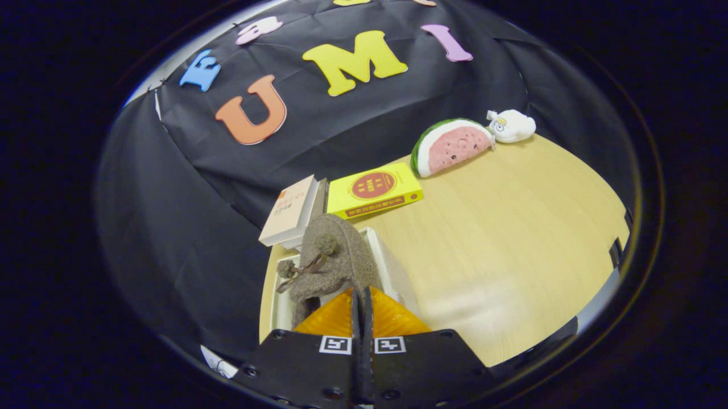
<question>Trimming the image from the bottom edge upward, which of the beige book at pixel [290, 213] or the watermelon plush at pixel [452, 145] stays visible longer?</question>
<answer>the watermelon plush</answer>
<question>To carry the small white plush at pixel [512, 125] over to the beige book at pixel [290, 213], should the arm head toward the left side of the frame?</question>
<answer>yes</answer>
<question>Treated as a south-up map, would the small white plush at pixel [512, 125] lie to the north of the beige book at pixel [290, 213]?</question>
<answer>no</answer>
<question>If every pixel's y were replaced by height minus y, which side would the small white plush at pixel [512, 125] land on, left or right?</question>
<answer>right</answer>
